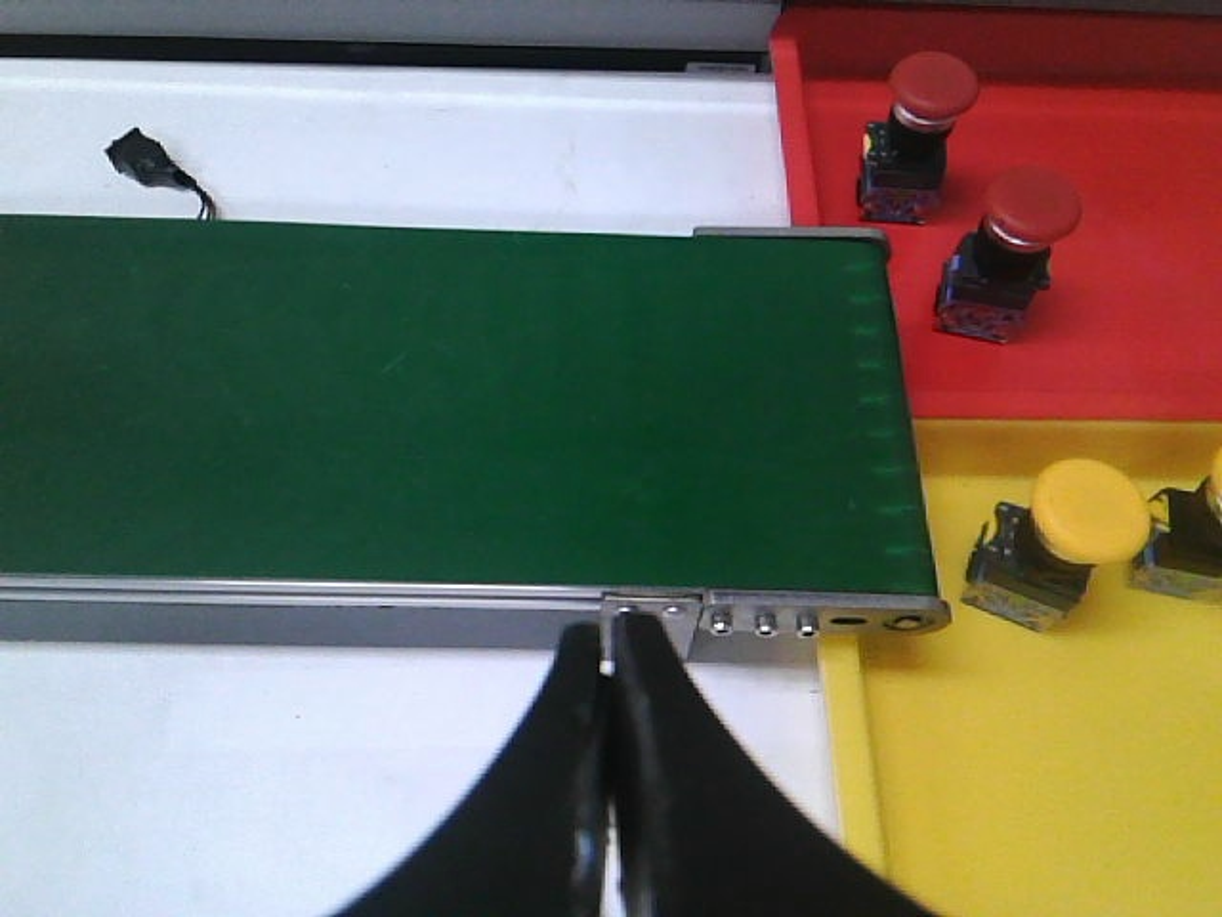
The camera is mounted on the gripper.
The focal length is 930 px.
**I'm curious how wide the yellow button @ (1089, 511) is.**
Best guess: 1.4in.

**Tell me the distance between the yellow tray @ (1024, 772) and the small black connector @ (138, 157).**
Estimated: 18.8in.

**Across, is the red button @ (936, 86) bigger than 0.8in? True or false?**
True.

